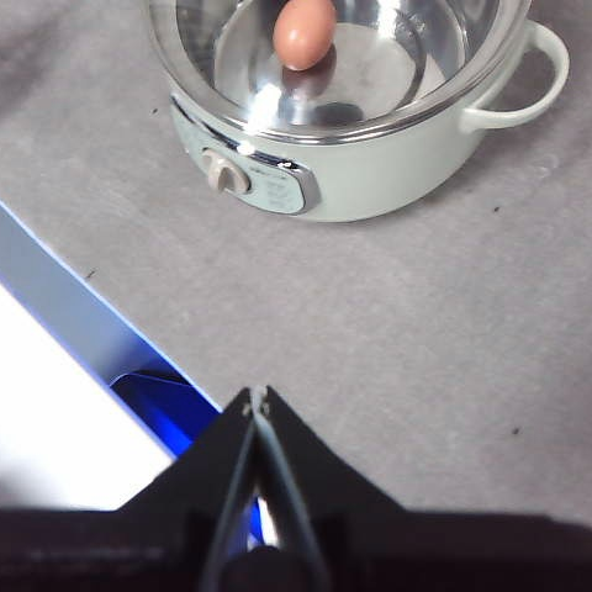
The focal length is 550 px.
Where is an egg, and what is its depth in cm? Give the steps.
Position in the image: (304, 31)
Edges: (274, 35), (333, 35)
Size in pixels = 333 - 274 = 59 px
Physical size ~ 4.4 cm
Distance from the camera = focal length * physical size / size in pixels = 550 * 4.4 / 59 = 41.0 cm
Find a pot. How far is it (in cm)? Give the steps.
Position in the image: (342, 141)
Edges: (173, 111), (544, 111)
Size in pixels = 544 - 173 = 371 px
Physical size ~ 22.8 cm
Distance from the camera = focal length * physical size / size in pixels = 550 * 22.8 / 371 = 33.8 cm
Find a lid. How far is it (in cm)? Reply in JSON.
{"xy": [402, 58], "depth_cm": 44.0}
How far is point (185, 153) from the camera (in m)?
0.485
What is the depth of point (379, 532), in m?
0.056
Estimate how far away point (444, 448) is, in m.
0.392
